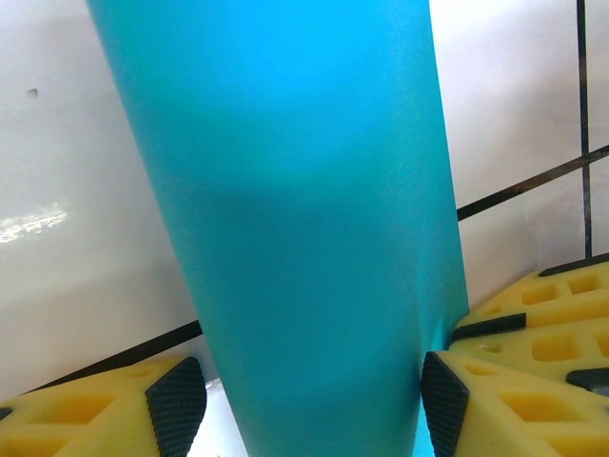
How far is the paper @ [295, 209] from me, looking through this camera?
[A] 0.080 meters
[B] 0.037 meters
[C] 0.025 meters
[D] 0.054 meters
[A]
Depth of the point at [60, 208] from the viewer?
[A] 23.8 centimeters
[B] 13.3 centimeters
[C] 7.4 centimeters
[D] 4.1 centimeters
[C]
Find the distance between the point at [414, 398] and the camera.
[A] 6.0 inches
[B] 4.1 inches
[B]
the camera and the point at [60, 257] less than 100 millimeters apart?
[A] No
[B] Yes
[B]
